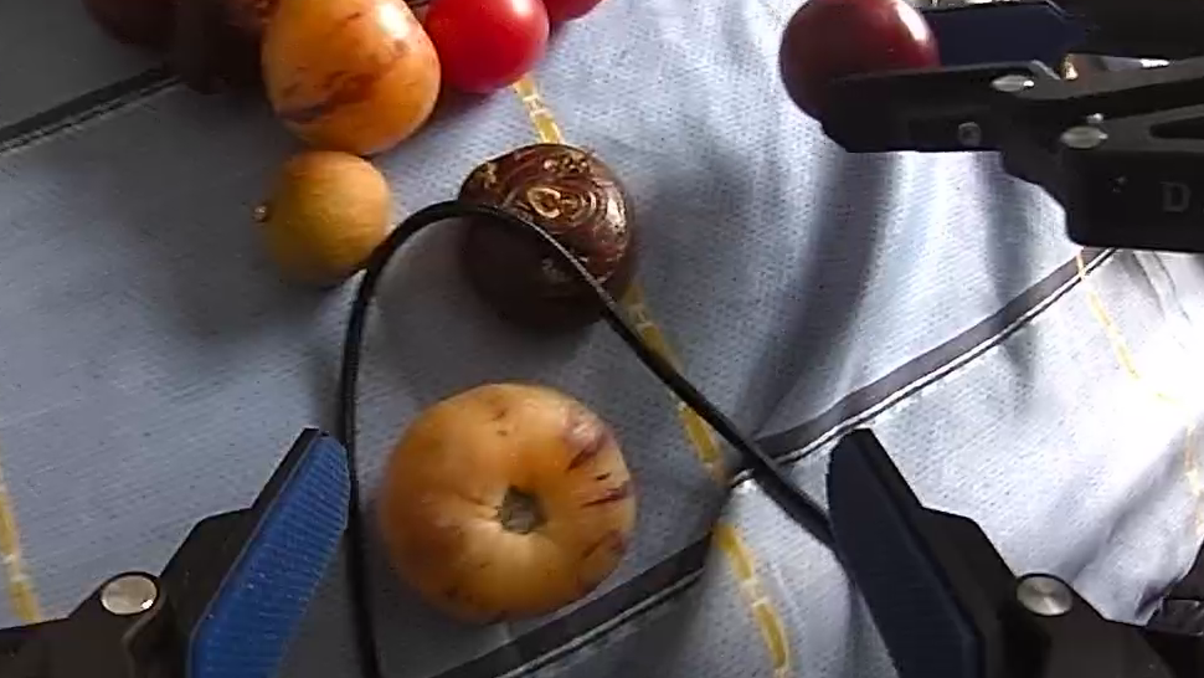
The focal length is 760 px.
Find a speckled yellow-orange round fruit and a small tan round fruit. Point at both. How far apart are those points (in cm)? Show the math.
Speckled yellow-orange round fruit: pixel (508, 499), depth ≈ 12.8 cm
Small tan round fruit: pixel (325, 217), depth ≈ 15.0 cm
Gap across the image ≈ 6.4 cm
Depth gap = 15.0 − 12.8 = 2.2 cm
Distance = √(gap across the image² + depth gap²) = √(6.4² + 2.2²) = 6.8 cm
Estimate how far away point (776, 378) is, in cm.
17.8
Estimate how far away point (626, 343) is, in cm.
16.1
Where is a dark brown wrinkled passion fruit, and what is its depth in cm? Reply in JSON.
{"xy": [579, 198], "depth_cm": 16.2}
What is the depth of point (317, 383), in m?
0.156
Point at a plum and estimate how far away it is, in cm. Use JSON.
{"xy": [855, 46], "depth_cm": 16.4}
